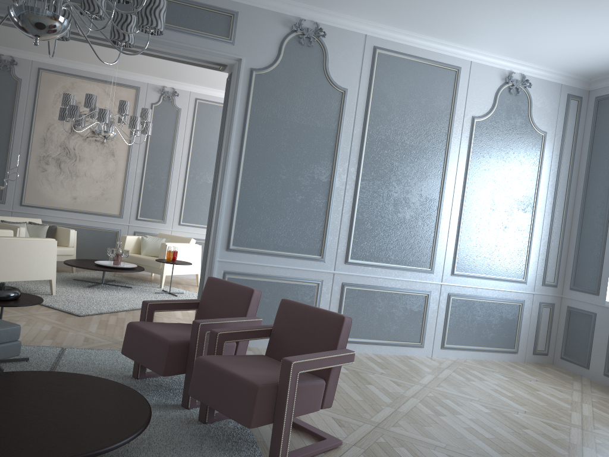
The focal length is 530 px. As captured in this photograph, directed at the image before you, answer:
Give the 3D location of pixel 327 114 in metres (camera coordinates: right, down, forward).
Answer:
(0.19, -0.86, 4.33)

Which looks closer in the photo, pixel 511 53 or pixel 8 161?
pixel 511 53

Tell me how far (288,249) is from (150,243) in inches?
127

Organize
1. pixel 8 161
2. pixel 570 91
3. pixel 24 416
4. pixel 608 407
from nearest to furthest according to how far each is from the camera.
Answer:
pixel 24 416
pixel 608 407
pixel 570 91
pixel 8 161

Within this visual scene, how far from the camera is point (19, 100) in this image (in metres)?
6.91

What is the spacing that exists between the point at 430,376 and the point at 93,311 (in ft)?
9.57

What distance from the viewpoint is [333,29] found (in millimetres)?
4313

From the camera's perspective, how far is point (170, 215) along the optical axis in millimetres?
7526

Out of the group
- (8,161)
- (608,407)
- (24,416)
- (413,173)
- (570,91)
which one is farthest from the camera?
(8,161)

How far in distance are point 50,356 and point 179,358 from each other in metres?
1.09

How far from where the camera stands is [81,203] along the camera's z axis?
7177mm

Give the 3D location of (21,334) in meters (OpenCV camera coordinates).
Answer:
(-1.99, 0.81, 3.71)

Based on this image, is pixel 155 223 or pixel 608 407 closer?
pixel 608 407

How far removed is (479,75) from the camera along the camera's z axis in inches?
186

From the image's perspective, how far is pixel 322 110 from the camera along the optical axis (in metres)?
4.31

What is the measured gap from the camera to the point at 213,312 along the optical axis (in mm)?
3207

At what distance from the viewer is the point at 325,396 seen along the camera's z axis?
8.22 ft

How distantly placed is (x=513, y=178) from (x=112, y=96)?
5.31m

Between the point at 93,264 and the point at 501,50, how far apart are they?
4765mm

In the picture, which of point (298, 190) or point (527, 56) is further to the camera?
point (527, 56)

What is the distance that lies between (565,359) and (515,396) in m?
1.46

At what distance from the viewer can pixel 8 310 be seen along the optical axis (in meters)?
4.34

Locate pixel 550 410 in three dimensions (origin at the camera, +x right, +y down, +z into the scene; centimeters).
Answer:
(168, 130, 359)
